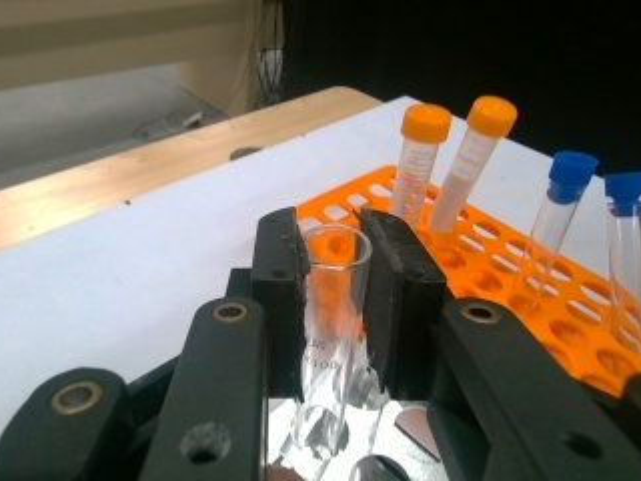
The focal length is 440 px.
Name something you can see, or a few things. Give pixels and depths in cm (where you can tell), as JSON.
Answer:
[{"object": "clear open-topped glass tube", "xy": [331, 331]}, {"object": "orange rack", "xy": [543, 291], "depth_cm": 24.8}]

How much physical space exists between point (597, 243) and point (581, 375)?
0.688ft

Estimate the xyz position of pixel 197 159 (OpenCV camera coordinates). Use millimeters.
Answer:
(-124, -81, 428)

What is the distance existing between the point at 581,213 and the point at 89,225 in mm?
414

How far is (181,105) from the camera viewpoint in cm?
200.6

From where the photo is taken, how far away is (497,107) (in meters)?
0.22

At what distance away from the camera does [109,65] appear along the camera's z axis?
4.614 feet

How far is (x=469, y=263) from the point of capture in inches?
9.95

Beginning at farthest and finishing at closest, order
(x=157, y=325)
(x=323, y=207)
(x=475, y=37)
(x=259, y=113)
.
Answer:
(x=475, y=37) > (x=259, y=113) > (x=323, y=207) > (x=157, y=325)

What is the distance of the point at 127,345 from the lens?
0.23 metres

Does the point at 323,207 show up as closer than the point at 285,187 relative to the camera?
Yes

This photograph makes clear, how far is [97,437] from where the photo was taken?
1.92 inches

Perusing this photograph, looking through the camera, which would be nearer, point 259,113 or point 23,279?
point 23,279

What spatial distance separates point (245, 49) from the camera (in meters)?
1.71

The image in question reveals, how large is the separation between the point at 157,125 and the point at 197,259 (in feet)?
5.72

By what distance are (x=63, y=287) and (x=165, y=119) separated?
5.930 feet

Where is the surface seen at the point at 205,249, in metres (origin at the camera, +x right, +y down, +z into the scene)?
(-0.081, 0.006, 0.299)

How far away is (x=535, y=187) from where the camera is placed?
434 millimetres
